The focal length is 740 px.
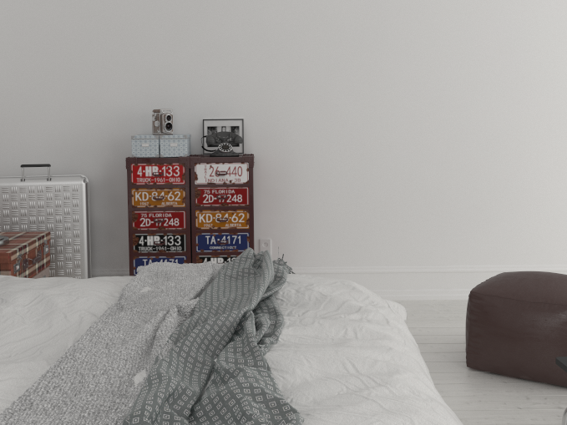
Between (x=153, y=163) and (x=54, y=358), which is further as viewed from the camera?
(x=153, y=163)

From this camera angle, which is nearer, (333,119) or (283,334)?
(283,334)

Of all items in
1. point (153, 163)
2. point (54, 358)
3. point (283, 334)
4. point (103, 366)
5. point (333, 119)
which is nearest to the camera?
point (103, 366)

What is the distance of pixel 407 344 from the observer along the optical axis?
2.32 metres

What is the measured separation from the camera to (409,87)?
4608mm

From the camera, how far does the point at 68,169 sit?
460 centimetres

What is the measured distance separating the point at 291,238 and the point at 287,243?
42mm

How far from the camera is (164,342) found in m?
1.90

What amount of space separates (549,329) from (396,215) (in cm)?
164

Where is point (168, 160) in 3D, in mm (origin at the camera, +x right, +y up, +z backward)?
(-681, 306, -4334)

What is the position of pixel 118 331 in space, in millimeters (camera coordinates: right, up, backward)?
(-453, -328, -2038)

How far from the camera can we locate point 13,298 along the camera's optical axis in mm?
2420

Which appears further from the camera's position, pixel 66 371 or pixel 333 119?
pixel 333 119

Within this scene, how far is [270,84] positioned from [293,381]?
300 cm

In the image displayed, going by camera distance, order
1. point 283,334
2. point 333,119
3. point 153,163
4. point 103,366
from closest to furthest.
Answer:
point 103,366
point 283,334
point 153,163
point 333,119

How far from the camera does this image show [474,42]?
15.1 feet

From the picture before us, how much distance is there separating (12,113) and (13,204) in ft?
2.09

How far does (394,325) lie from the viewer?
2.45m

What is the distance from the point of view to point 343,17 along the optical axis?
454 centimetres

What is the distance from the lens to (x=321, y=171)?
4.65m

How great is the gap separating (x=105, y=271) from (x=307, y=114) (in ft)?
5.31

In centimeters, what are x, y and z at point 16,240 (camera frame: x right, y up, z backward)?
(-135, -14, -369)

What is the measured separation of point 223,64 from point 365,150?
1.04 metres
